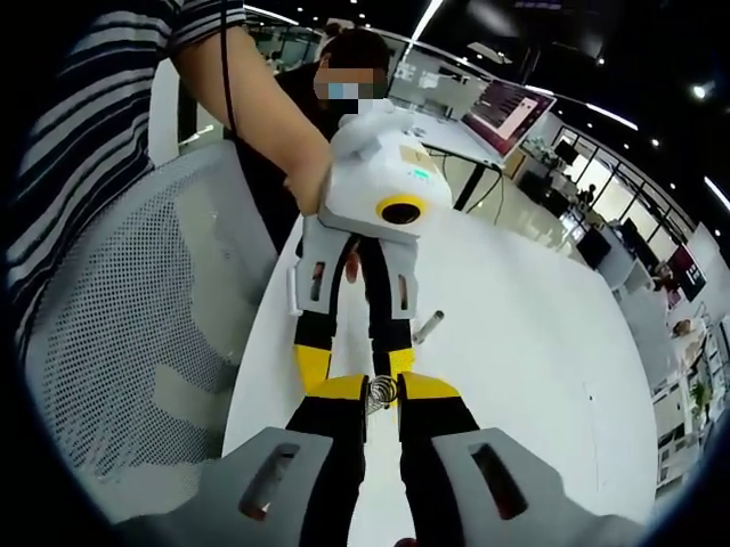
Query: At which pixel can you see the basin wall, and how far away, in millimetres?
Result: not in the image
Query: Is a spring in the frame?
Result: yes
